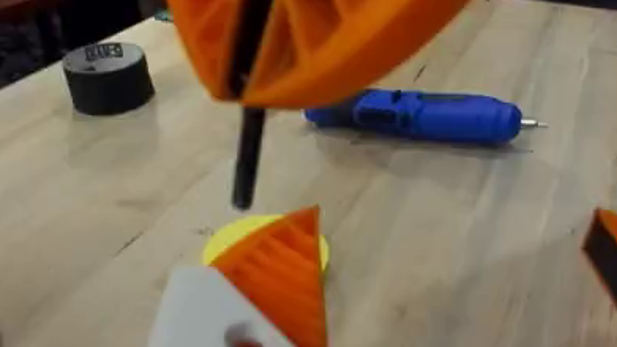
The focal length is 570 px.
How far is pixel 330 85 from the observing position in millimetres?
127

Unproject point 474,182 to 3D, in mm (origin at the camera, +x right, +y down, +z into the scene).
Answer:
(146, 8, 503)

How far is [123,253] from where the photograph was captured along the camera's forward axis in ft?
1.425

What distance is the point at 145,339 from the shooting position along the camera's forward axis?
14.39 inches

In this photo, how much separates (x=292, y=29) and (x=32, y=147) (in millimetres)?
518

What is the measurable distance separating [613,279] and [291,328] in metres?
0.116

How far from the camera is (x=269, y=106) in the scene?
13.3cm

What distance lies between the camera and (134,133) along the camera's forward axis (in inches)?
23.07

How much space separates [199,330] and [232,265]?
0.025 m

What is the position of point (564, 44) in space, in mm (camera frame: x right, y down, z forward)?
(337, -169, 759)

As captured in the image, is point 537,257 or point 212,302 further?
point 537,257

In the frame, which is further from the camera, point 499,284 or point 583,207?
point 583,207

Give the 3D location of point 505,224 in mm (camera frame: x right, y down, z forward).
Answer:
(157, 41, 452)

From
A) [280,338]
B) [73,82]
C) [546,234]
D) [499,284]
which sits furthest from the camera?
[73,82]

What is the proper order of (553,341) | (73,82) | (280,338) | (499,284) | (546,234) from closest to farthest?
(280,338)
(553,341)
(499,284)
(546,234)
(73,82)

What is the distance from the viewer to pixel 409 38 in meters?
0.120

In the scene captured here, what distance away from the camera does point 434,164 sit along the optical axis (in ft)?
1.726

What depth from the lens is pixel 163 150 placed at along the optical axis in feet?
1.832

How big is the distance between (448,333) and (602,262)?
191mm

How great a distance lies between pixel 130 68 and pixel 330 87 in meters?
0.535

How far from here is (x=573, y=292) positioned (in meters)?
0.389

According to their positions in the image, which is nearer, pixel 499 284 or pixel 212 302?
pixel 212 302

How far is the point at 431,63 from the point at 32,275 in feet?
1.668
